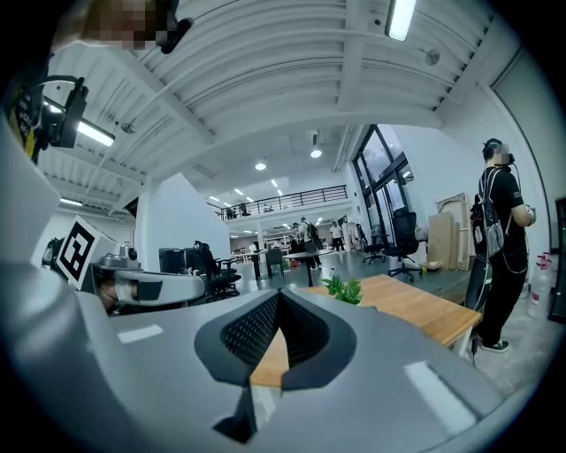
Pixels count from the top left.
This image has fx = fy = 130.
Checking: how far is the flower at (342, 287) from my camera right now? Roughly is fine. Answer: About 66 centimeters
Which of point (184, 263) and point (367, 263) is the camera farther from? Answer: Point (367, 263)
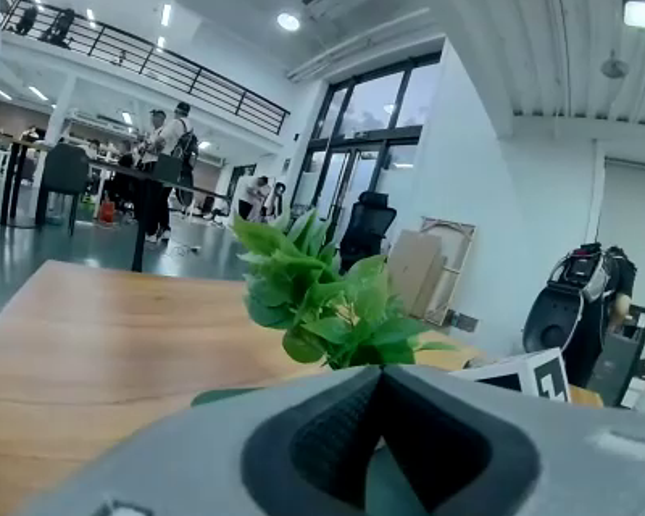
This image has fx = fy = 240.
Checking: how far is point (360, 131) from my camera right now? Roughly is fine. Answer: About 455 centimeters
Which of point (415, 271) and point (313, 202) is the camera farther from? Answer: Point (313, 202)
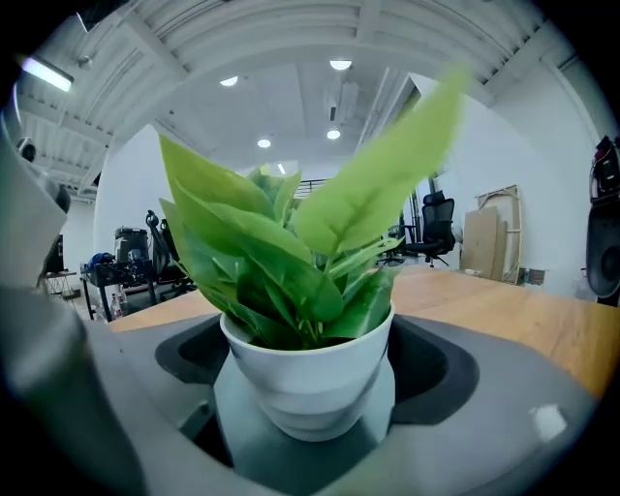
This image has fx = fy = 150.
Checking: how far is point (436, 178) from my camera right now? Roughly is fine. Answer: About 264 centimeters
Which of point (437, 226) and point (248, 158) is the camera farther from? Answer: Point (248, 158)
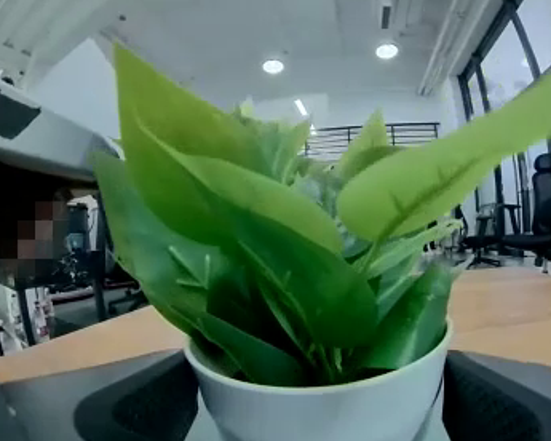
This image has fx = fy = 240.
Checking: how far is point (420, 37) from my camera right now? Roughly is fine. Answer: About 433 centimeters
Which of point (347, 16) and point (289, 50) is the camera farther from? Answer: Point (289, 50)
